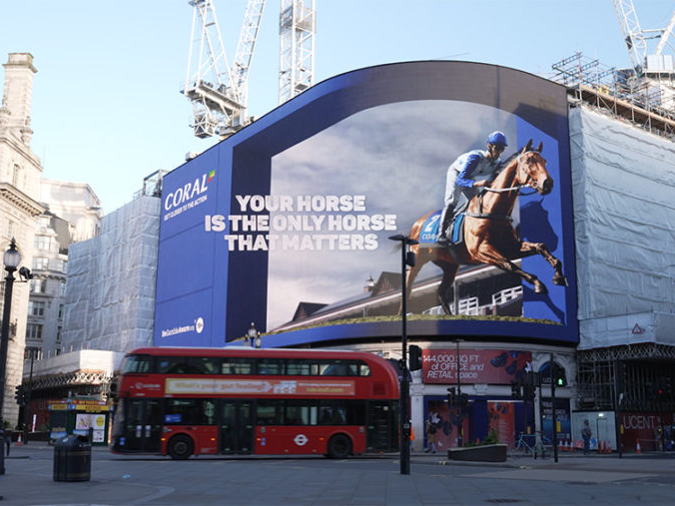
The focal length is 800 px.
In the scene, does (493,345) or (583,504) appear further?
(493,345)

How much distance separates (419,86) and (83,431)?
1287 inches

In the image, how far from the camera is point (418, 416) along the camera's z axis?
49513mm

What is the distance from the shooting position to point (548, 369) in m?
51.8

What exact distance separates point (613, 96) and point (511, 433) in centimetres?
3108

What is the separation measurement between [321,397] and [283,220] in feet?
91.8

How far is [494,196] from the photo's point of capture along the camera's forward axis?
54354mm

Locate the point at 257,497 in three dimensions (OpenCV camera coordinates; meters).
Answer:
(-1.62, 4.94, 16.20)

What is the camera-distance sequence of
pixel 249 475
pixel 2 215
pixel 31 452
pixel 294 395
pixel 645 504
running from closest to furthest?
pixel 645 504, pixel 249 475, pixel 294 395, pixel 31 452, pixel 2 215

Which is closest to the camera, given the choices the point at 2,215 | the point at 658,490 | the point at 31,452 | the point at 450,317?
the point at 658,490

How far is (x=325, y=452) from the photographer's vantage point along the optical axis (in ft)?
109

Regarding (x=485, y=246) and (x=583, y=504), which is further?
(x=485, y=246)

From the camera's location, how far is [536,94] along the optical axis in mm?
56924

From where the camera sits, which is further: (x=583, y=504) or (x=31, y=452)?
(x=31, y=452)

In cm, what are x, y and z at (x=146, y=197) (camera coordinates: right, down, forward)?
(-1755, -514, 7407)

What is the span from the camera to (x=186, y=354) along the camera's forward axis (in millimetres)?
32444

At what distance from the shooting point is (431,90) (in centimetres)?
5677

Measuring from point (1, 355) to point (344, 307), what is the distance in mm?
34796

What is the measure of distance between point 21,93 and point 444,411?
4430 cm

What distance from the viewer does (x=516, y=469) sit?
26717mm

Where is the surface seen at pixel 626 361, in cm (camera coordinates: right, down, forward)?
(1880, 708, 5136)

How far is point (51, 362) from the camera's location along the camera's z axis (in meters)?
72.0

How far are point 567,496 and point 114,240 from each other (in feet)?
221
